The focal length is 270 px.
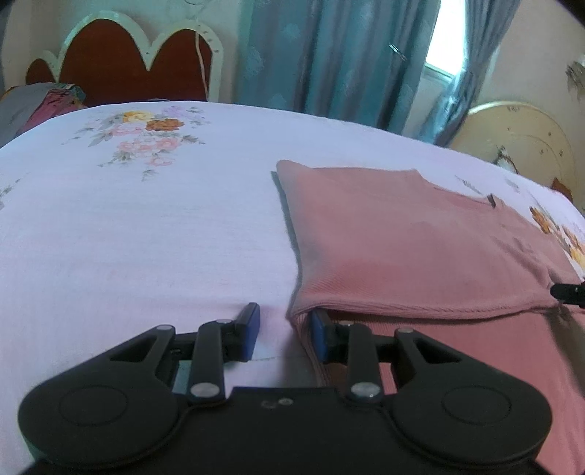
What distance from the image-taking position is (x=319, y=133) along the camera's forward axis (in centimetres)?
39.4

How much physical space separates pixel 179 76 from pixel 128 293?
1405 mm

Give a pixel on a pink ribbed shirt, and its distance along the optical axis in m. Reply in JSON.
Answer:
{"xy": [402, 248], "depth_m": 0.202}

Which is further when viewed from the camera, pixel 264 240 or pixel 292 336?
pixel 264 240

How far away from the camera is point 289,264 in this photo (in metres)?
0.18

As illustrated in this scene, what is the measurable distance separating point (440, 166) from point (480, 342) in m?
0.36

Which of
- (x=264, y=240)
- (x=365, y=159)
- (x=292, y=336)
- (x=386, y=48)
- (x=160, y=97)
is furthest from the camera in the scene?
(x=160, y=97)

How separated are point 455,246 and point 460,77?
57.82 inches

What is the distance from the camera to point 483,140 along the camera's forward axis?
4.184 ft

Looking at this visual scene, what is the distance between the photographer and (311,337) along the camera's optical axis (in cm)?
13.1

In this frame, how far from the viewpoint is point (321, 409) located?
0.05 meters

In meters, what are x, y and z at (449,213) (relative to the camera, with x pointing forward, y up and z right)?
(0.269, 0.039, 0.187)

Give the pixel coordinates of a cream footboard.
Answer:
[520,135]

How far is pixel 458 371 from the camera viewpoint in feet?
0.20

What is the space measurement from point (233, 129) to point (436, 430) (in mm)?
387

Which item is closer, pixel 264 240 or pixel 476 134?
pixel 264 240

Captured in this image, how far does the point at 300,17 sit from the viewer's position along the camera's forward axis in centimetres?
91.0

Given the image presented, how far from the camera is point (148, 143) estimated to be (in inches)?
11.26

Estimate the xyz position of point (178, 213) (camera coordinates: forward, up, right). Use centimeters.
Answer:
(19.6, 2.6, -8.2)

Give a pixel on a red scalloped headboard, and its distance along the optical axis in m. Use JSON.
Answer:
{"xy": [120, 62], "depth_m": 1.008}
